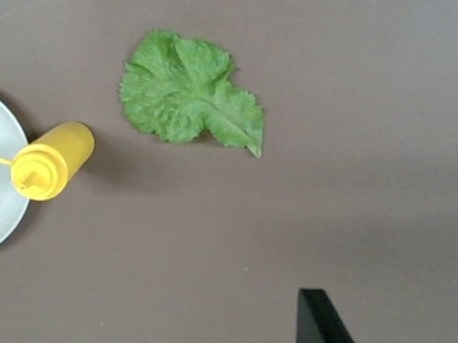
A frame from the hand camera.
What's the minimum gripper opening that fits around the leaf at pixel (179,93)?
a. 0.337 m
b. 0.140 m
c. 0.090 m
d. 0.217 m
b

